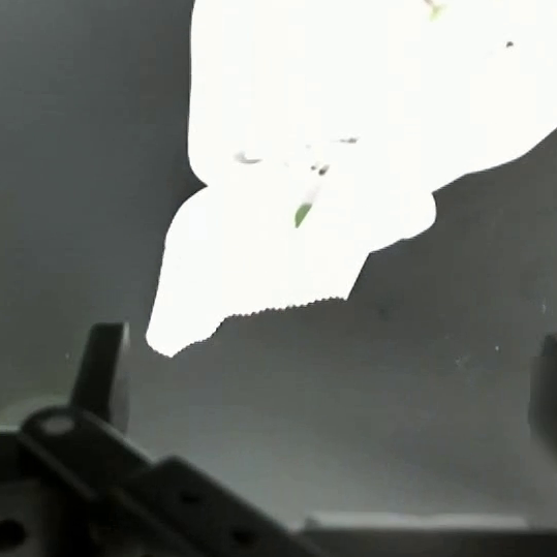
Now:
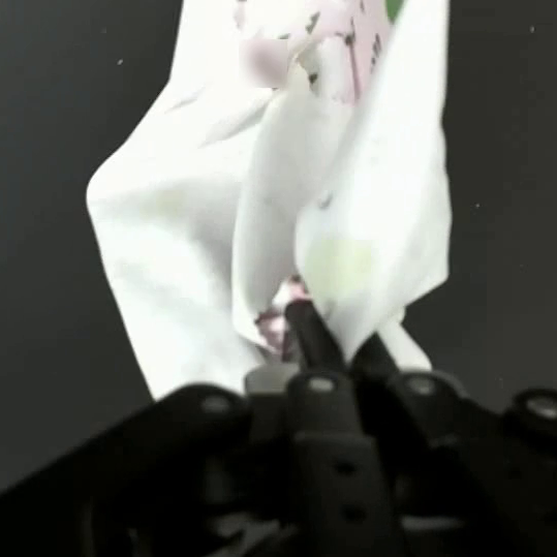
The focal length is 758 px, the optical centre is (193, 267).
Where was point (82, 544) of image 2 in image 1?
on the gripper
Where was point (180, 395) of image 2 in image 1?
on the gripper
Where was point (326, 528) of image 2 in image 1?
on the gripper
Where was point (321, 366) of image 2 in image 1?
on the gripper
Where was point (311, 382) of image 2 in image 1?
on the gripper
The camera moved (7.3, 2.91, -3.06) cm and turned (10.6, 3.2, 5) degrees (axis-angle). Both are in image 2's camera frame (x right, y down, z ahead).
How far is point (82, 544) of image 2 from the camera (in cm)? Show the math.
In image 1: it moves with the camera, so can't triangulate
Depth by eye ~ 9.1 cm
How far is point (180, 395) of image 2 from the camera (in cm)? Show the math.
In image 1: it moves with the camera, so can't triangulate
Depth by eye ~ 12.2 cm
